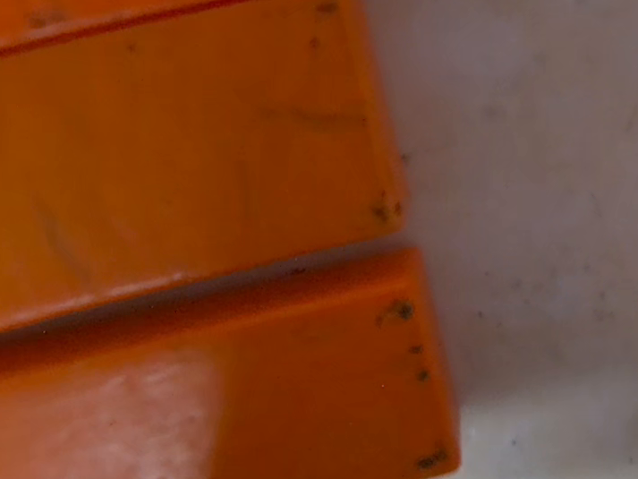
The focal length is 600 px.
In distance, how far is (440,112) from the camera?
0.281 ft

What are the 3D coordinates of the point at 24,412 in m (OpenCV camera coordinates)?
(-0.035, 0.020, 0.091)

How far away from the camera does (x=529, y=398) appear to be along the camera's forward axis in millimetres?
96

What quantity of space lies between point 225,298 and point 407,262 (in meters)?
0.03

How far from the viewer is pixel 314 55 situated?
72 millimetres

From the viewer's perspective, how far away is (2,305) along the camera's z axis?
8.9 cm

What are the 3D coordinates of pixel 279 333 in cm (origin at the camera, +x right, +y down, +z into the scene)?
(-0.4, 1.1, 8.3)

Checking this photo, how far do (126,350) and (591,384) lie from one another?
0.225 ft

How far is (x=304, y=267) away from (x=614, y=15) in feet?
0.18

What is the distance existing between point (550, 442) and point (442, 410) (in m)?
0.03

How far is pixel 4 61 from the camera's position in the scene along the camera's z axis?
0.08m

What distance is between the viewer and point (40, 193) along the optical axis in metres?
0.08

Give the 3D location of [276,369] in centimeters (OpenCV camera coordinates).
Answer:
(-0.4, 1.6, 8.4)

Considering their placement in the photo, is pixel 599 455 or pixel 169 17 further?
pixel 599 455

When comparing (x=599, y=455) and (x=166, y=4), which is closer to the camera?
(x=166, y=4)

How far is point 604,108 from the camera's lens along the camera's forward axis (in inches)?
3.20

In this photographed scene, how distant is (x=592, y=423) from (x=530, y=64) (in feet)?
0.19

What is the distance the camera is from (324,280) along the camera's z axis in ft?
0.28

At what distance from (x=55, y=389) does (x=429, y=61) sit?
6.3 centimetres

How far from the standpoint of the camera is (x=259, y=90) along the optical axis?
0.07 m

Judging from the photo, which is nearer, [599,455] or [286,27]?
[286,27]
